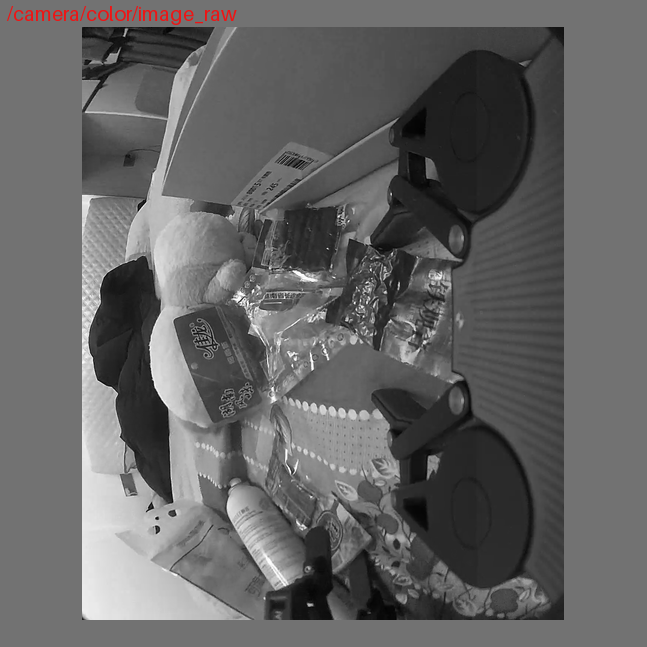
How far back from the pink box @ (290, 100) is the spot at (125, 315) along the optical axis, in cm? 51.6
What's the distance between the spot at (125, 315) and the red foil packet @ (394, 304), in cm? 71.2
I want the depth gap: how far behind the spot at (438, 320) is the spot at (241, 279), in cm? 12.0
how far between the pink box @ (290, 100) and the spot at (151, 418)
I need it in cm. 58.9
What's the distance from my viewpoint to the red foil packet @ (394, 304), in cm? 13.9
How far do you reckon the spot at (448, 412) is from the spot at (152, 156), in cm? 226.7
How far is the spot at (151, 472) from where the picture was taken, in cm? 48.2
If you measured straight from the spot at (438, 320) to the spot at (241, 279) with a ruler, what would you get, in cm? 17.6
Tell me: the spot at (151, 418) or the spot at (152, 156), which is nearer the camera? spot at (151, 418)
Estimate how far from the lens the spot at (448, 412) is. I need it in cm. 5.9
